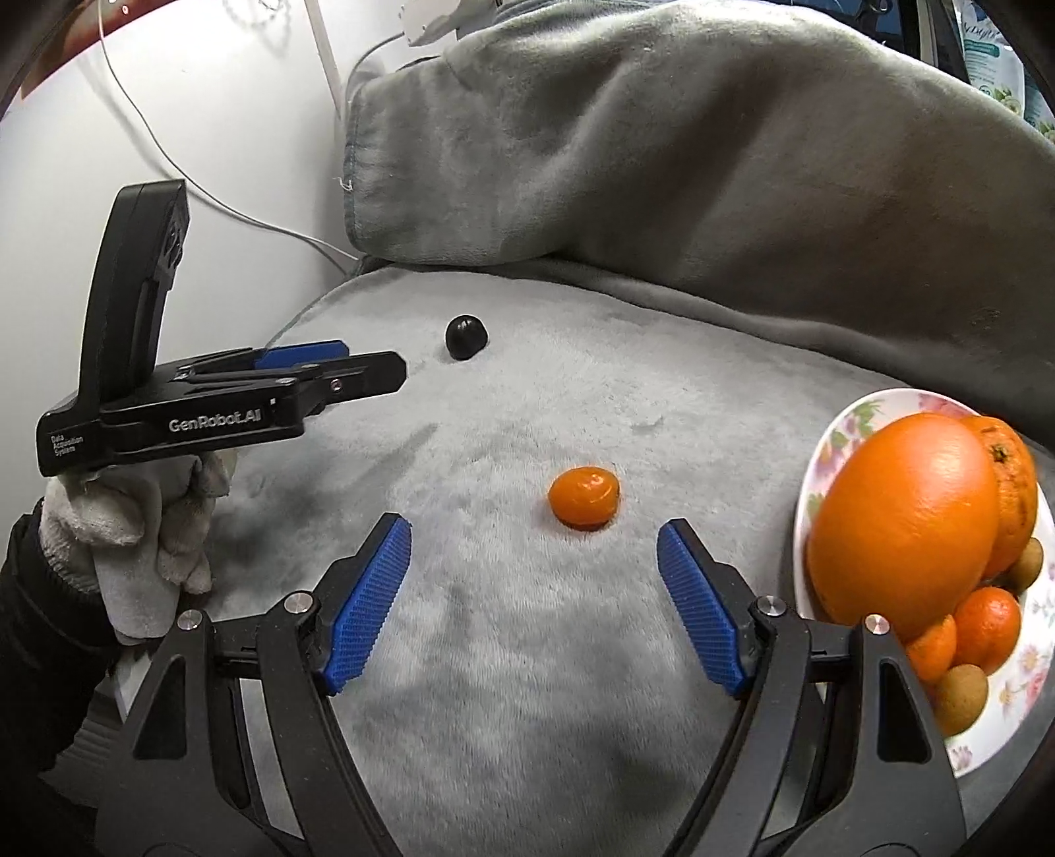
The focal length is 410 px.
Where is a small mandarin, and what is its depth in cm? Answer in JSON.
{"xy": [584, 496], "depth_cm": 15.5}
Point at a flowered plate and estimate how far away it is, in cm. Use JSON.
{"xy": [833, 439], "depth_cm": 13.1}
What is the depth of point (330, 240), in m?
0.355
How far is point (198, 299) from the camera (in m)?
0.255
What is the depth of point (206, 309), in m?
0.265
